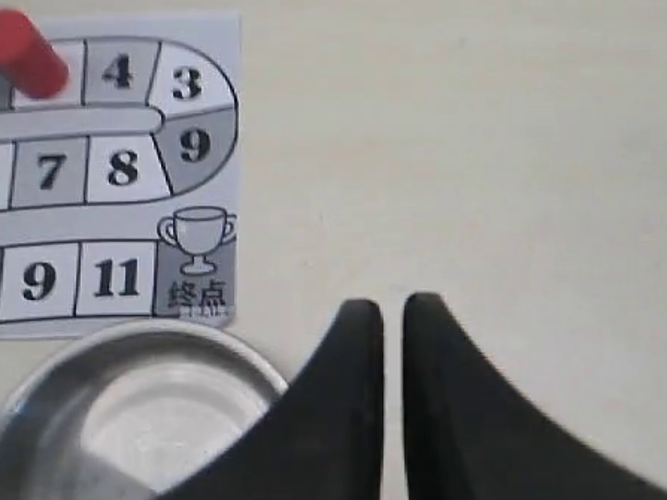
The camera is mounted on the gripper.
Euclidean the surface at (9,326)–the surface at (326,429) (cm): 42.3
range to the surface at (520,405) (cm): 8.3
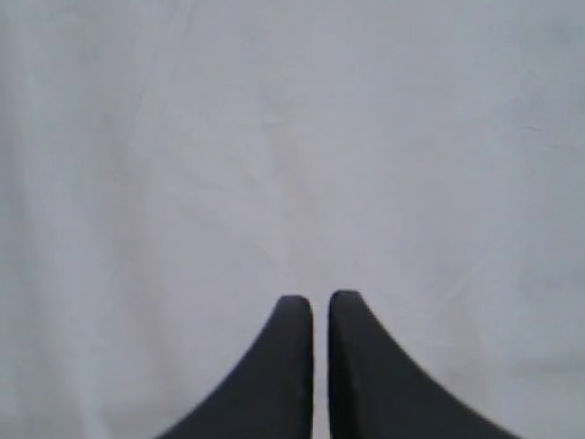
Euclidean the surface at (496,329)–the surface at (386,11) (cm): 37.8
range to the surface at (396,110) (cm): 67.3
